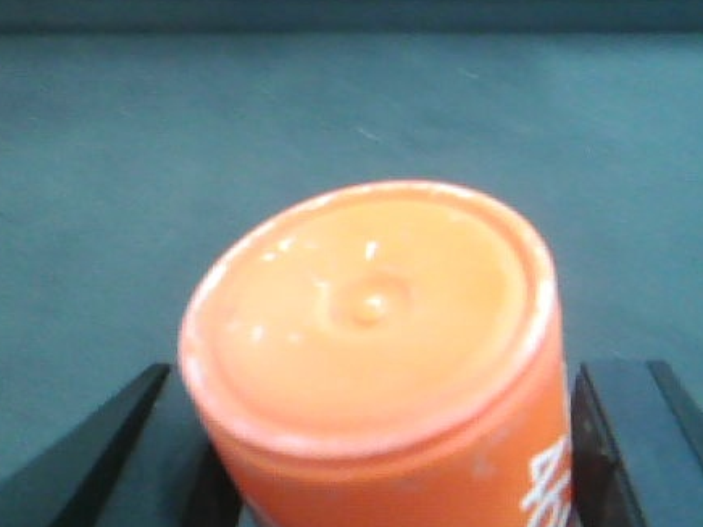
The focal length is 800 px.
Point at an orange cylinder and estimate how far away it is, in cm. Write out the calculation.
Location: (373, 366)
Endpoints: (202, 419), (565, 388)
Apparent size = sqrt((565 - 202)^2 + (419 - 388)^2) = 364 px
Actual size: about 4.6 cm
Depth = focal length * actual size / apparent size = 800 * 4.6 / 364 = 10.1 cm
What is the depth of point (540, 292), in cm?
10.5
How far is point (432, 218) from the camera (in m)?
0.13
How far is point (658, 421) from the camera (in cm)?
9.8
